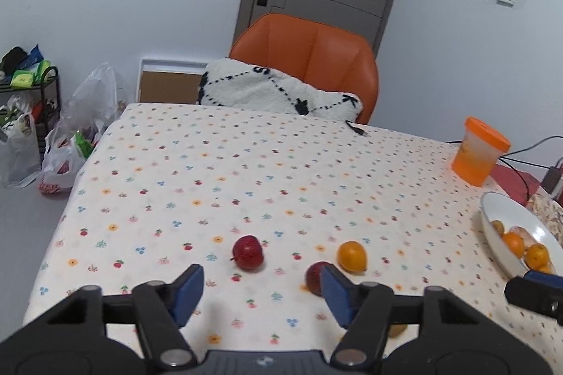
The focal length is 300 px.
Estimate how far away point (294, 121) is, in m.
0.487
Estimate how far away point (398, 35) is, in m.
1.427
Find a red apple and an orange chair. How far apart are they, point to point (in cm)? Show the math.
Red apple: at (248, 252), depth ~ 21.6 cm
Orange chair: at (309, 51), depth ~ 89.1 cm
Difference across the image ~ 54.7 cm
Depth difference = 89.1 - 21.6 = 67.5 cm
Distance = sqrt(difference across the image**2 + depth difference**2) = sqrt(54.7**2 + 67.5**2) = 86.9 cm
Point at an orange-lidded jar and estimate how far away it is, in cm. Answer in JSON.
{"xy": [478, 156], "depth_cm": 43.5}
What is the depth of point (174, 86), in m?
1.457
